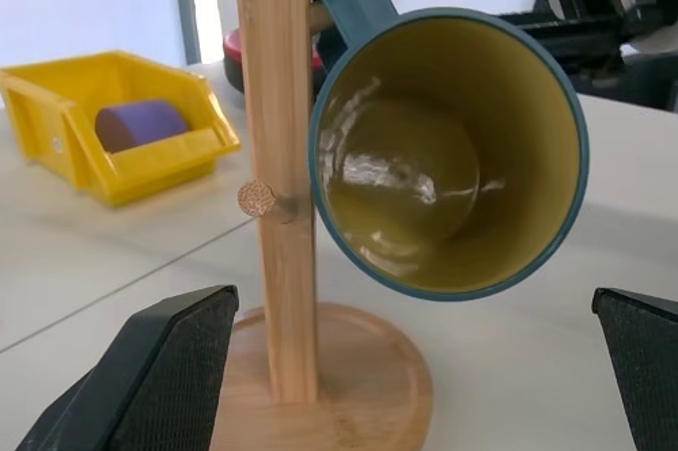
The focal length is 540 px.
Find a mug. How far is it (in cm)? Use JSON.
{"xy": [450, 158], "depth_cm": 19.1}
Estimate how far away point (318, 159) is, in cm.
15.5
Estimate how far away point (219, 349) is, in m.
0.094
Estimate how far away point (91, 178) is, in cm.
41.7
